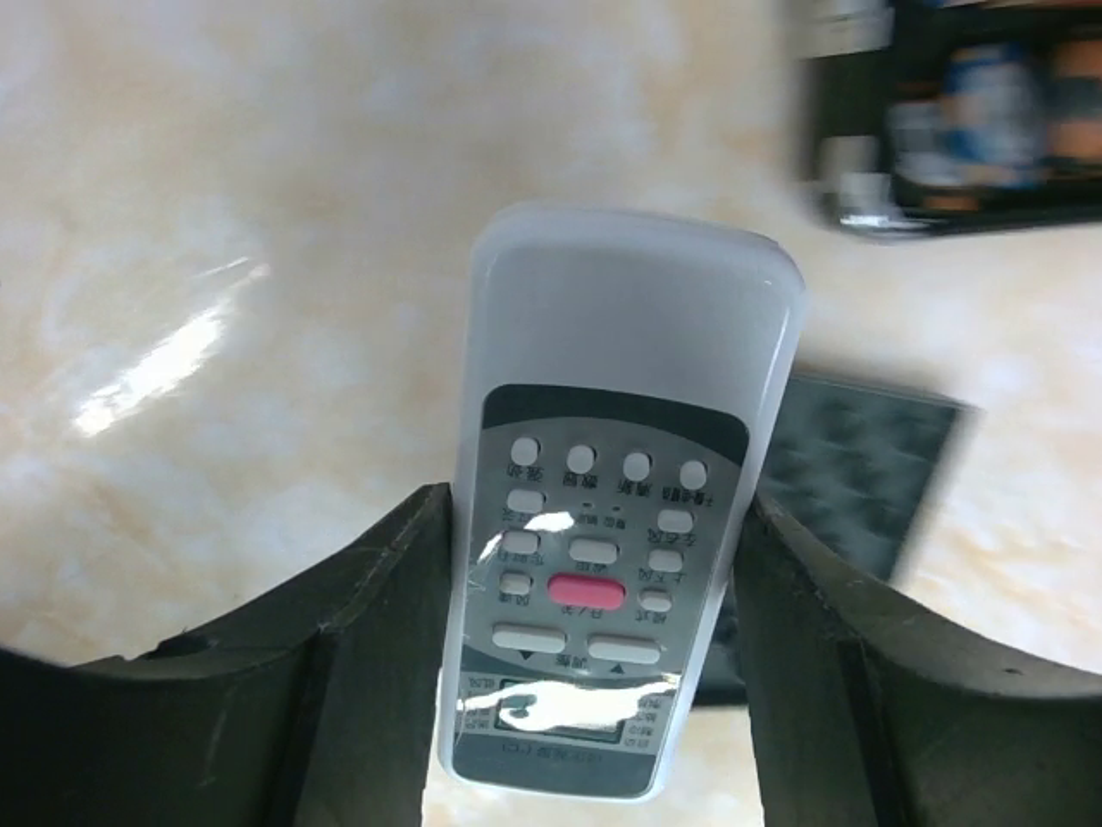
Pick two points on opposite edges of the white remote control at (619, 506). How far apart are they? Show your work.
Physical span ≈ 5.2 cm
Opposite edges: (453, 491), (741, 517)
Span in the image = sqrt((741 - 453)^2 + (517 - 491)^2) = 289 px
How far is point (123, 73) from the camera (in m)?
0.164
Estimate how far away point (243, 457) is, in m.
0.202
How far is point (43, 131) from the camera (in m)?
0.164
